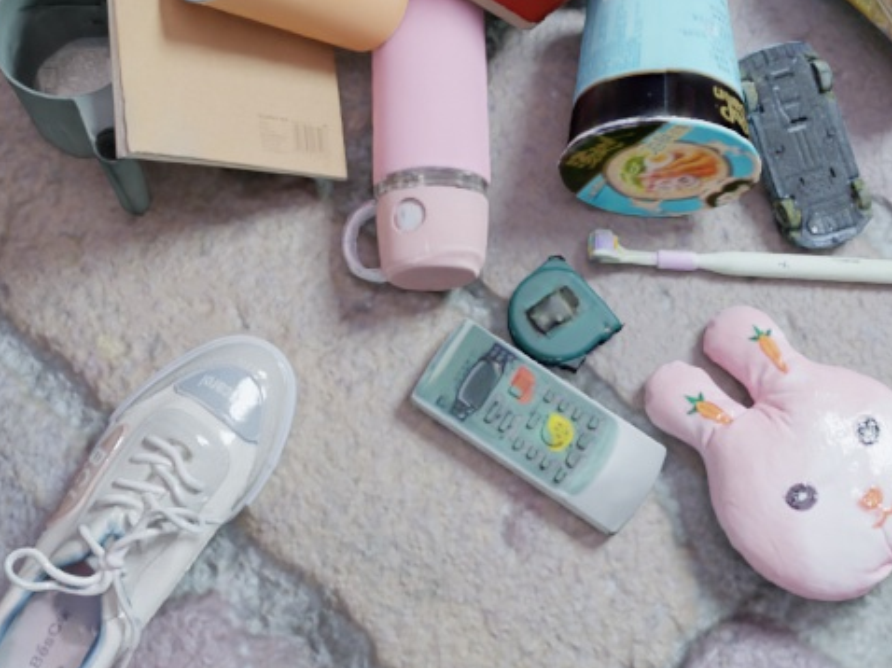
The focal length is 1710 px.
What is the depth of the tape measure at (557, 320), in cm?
94.2
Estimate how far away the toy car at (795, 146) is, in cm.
97.7
